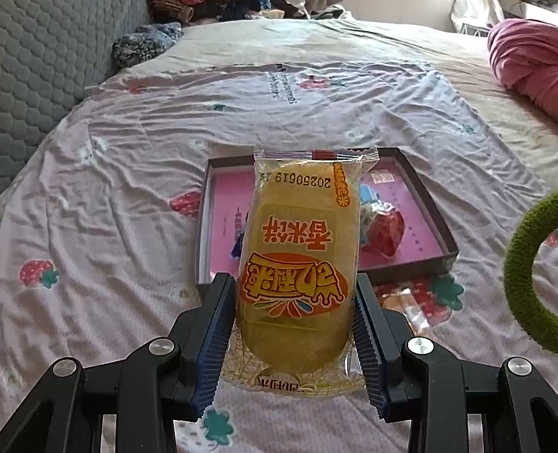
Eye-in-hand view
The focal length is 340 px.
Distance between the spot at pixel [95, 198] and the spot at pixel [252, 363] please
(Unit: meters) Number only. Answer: 0.487
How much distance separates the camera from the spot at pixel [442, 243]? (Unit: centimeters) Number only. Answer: 39.2
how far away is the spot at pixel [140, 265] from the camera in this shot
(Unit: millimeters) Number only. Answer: 396
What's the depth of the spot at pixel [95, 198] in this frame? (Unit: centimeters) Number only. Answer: 48.4
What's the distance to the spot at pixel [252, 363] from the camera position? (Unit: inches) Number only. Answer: 3.9
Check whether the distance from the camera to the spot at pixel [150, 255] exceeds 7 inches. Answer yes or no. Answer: Yes
